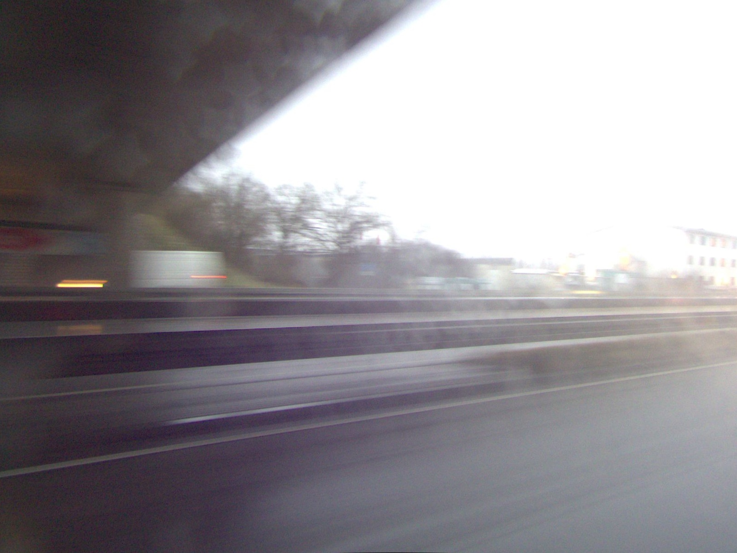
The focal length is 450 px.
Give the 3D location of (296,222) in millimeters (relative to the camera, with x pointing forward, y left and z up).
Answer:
(46586, 7246, 5248)

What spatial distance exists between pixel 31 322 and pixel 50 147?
52.1ft

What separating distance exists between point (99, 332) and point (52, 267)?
27.6m

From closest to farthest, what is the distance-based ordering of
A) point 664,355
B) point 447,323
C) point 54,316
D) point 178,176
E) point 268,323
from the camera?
point 54,316
point 268,323
point 447,323
point 664,355
point 178,176

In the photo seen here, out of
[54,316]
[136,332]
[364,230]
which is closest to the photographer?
[54,316]

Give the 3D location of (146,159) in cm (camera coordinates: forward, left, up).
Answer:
(1451, 684, 346)

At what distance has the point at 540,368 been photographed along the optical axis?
735 centimetres

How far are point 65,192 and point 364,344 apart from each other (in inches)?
1047

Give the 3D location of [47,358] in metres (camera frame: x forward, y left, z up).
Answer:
(4.67, 3.15, -0.78)

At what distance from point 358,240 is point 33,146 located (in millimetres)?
21049

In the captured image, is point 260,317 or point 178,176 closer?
point 260,317

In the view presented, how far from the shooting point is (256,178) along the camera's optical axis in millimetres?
36278

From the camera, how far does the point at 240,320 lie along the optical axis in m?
6.13

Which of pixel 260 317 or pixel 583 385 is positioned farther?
pixel 583 385

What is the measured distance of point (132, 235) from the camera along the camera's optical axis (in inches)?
688

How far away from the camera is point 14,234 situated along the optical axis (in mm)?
29102

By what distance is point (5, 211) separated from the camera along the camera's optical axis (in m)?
28.9

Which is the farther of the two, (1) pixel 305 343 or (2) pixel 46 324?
(1) pixel 305 343

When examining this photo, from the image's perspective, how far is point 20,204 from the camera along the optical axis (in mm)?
29209

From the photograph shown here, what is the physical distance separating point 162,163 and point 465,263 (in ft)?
99.0

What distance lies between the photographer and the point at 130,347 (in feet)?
16.5

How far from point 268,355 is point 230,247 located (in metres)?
34.0

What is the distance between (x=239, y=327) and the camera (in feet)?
20.7
